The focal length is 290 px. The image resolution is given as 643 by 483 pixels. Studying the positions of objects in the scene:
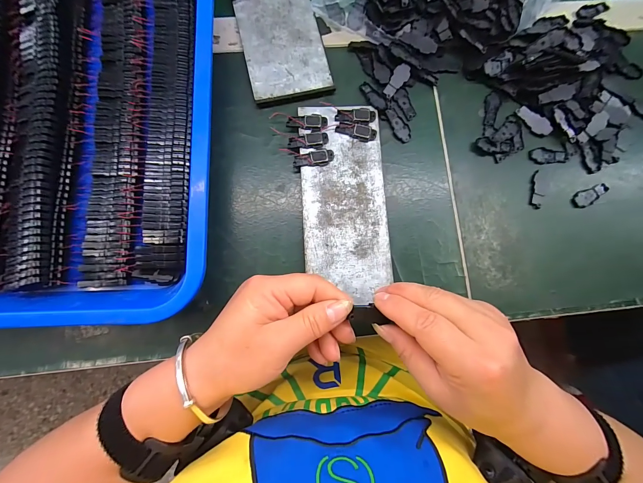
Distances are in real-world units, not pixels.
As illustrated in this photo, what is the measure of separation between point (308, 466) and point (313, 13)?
402 millimetres

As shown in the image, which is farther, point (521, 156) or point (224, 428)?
point (521, 156)

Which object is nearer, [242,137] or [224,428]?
[224,428]

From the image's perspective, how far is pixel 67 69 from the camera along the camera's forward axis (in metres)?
0.263

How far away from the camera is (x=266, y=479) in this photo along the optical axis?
0.181m

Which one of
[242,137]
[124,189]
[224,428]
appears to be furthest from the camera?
[242,137]

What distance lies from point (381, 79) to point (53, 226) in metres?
0.328

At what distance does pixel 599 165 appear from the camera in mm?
302

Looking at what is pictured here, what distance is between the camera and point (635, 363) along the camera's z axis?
19.69 inches

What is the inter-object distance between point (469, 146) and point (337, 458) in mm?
302

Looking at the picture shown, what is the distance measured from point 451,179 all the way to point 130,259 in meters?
0.308

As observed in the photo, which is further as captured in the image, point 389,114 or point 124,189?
point 389,114

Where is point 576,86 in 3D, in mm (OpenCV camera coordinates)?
(266, -161, 305)

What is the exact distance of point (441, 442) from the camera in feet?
0.682

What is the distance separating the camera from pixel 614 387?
1.716 ft

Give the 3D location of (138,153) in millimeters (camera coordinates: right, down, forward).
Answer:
(-166, -79, 264)

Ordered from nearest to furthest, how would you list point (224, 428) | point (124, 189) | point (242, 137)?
point (224, 428) < point (124, 189) < point (242, 137)

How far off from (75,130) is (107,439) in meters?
0.253

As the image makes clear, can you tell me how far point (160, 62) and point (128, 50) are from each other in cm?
3.2

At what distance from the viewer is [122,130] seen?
0.263m

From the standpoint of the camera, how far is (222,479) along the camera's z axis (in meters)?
0.185

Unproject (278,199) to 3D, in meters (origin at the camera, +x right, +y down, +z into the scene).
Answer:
(-0.042, -0.041, 0.281)

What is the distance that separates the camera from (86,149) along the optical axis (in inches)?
10.52
